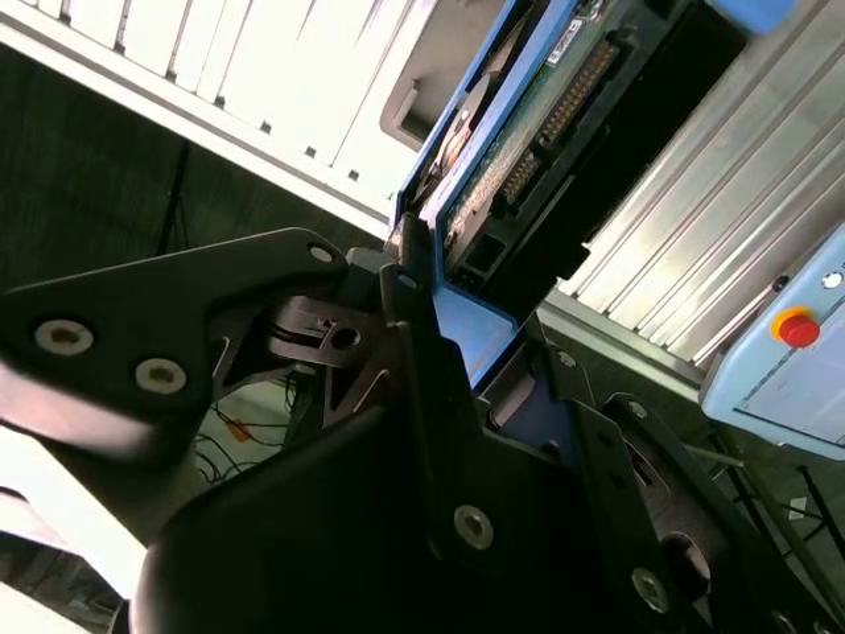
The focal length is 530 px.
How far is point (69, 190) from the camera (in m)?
1.298
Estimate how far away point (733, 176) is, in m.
0.441
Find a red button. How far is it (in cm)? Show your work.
Pixel: (799, 330)
Edges: (787, 319), (811, 343)
Apparent size = sqrt((811 - 787)**2 + (343 - 319)**2) = 34 px
Actual size ~ 3.0 cm
Depth = focal length * actual size / apparent size = 530 * 3.0 / 34 = 46.8 cm
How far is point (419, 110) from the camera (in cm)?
41.0
